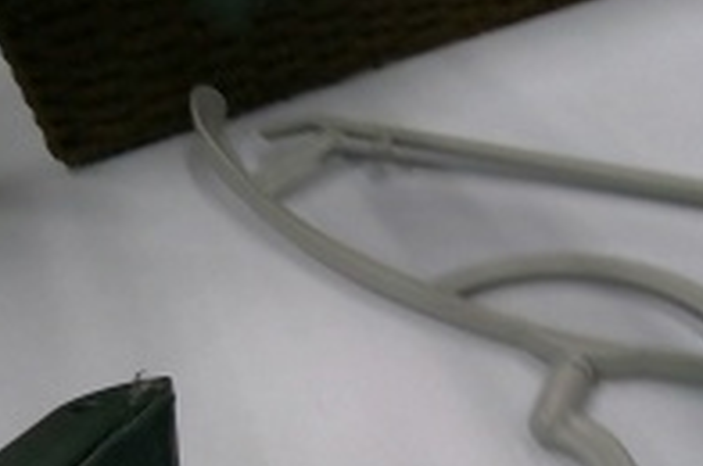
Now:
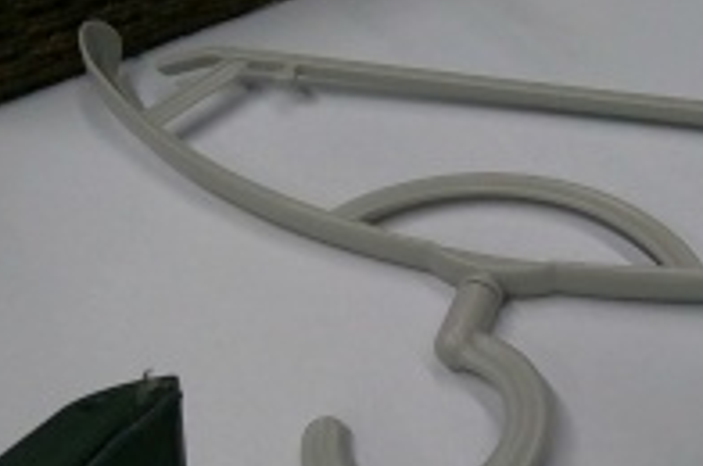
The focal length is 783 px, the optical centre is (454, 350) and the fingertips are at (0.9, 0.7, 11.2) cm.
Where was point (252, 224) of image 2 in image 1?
[352, 289]
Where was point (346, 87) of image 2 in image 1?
[438, 161]
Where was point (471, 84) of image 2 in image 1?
[561, 165]
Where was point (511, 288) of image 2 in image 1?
[601, 369]
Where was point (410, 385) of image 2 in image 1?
[505, 459]
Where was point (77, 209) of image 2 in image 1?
[183, 265]
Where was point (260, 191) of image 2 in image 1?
[358, 259]
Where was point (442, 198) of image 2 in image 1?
[534, 276]
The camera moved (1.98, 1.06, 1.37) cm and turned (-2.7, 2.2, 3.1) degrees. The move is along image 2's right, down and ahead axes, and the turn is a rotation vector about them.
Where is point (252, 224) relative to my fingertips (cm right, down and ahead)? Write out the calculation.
Match in image 1: (352, 289)
Lens distortion: small
With the camera's turn undone = (352, 289) rotated by (2.7, -2.2, -3.1) degrees = (317, 258)
Shift in x = 317 - 252 = 65 px
Pixels from centre = 317 - 454 = -137 px
Depth = (focal length * move right - pixels from centre * move ahead) / shift = (783 * 1.98 - (-137) * 1.37) / 65 = (1550.34 - (-187.69)) / 65 = 1738.03 / 65 = 26.7 cm
Right of the camera = (x - centre x) * depth / focal length = (252 - 454) * 26.7 / 783 = -6.9 cm
Down from the camera = (y - centre y) * depth / focal length = (224 - 350) * 26.7 / 783 = -4.3 cm
Offset = (right, down, depth) - fingertips = (-6.9, -4.3, 26.7) - (0.9, 0.7, 11.2) = (-7.8, -5.0, 15.5) cm
If I closed now, would that point be between the fingertips? no
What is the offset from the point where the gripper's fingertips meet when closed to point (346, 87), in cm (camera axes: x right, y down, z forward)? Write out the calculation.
Match in image 1: (438, 161)
Lens distortion: small
With the camera's turn undone = (438, 161) rotated by (2.7, -2.2, -3.1) degrees = (396, 123)
Shift in x = 396 - 346 = 50 px
Pixels from centre = 396 - 454 = -58 px
Depth = (focal length * move right - pixels from centre * move ahead) / shift = (783 * 1.98 - (-58) * 1.37) / 50 = (1550.34 - (-79.46)) / 50 = 1629.8 / 50 = 32.6 cm
Right of the camera = (x - centre x) * depth / focal length = (346 - 454) * 32.6 / 783 = -4.5 cm
Down from the camera = (y - centre y) * depth / focal length = (87 - 350) * 32.6 / 783 = -10.9 cm
Offset = (right, down, depth) - fingertips = (-4.5, -10.9, 32.6) - (0.9, 0.7, 11.2) = (-5.4, -11.6, 21.4) cm
If I closed now, would that point be between the fingertips? no
